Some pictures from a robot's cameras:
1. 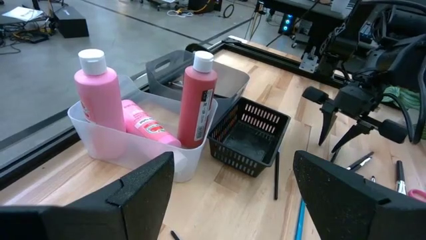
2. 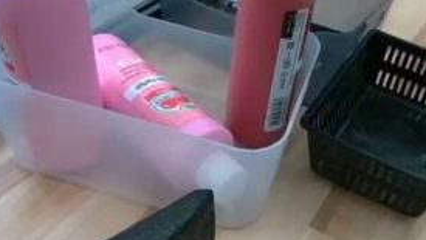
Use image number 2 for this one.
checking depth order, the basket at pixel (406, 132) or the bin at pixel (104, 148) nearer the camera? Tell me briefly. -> It's the bin.
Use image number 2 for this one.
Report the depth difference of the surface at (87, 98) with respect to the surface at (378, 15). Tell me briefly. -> Around -9.8cm, I think.
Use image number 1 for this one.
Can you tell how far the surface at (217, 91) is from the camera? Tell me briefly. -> 54.6cm or so.
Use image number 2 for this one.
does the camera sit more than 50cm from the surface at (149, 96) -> no
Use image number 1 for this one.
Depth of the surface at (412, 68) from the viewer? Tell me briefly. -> 30.8cm.
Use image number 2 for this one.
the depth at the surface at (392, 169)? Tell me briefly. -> Maybe 30.3cm.
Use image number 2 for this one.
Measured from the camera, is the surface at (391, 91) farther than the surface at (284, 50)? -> yes
